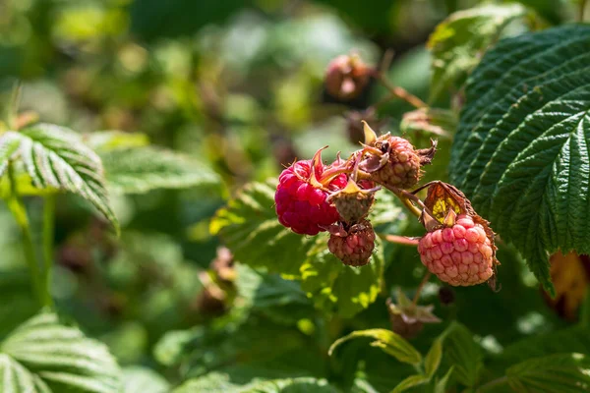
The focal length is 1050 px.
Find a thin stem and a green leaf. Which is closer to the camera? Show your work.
Thin stem: pixel (27, 237), depth ~ 32.7 cm
Green leaf: pixel (299, 252), depth ~ 28.7 cm
Depths: 28.7 < 32.7
Closer: green leaf
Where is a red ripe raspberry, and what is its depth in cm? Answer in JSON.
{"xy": [458, 252], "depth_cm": 23.8}
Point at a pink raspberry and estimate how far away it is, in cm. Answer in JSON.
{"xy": [306, 197], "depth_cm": 25.2}
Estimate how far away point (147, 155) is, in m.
0.353
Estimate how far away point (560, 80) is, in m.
0.279
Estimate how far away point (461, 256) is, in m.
0.238
